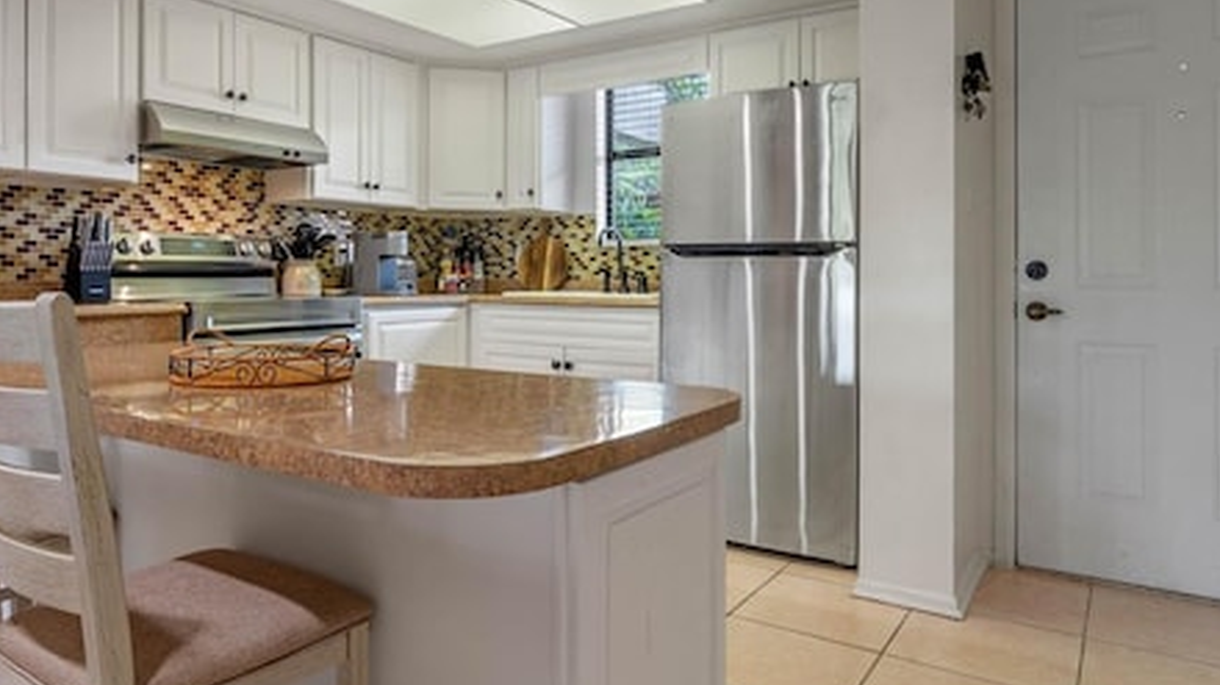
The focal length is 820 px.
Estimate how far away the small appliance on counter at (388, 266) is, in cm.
404.3
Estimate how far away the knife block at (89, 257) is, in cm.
300.0
